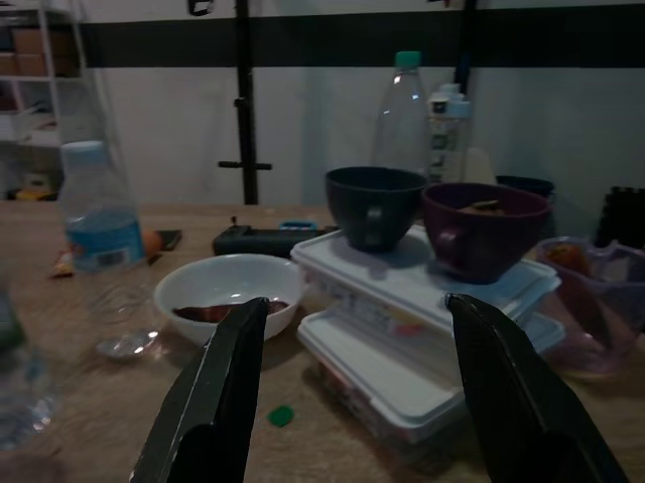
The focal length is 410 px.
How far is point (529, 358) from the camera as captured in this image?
3.12 inches

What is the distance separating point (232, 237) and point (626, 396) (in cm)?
47.4

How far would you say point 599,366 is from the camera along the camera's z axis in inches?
14.31

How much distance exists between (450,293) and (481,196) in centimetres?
10.3

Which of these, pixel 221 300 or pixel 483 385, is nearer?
pixel 483 385

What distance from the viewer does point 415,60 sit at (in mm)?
528

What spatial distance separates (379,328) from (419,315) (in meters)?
0.054

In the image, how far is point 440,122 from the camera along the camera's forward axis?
2.042ft

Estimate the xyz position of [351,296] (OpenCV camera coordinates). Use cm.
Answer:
(2.6, 5.3, 35.0)

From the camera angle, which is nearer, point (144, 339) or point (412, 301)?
point (412, 301)

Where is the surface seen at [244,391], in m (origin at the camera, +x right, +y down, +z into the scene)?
(-0.016, 0.033, 0.085)

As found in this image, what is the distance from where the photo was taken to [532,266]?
0.353 m

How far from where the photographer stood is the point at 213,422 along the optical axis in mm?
67

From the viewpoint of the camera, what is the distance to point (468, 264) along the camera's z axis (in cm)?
30.4

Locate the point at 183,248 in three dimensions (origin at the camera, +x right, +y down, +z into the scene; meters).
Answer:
(-0.217, 0.022, 0.650)

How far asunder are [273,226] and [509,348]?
0.674 metres

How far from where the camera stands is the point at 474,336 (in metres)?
0.095

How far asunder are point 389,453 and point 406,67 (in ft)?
1.459

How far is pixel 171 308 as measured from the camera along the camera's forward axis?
0.418 meters

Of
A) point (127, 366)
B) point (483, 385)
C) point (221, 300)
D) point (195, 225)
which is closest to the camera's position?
point (483, 385)

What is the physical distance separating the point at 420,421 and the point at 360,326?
4.12 inches

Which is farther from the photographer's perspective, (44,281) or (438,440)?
(44,281)

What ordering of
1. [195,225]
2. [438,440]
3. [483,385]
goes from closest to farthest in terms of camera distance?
[483,385] → [438,440] → [195,225]
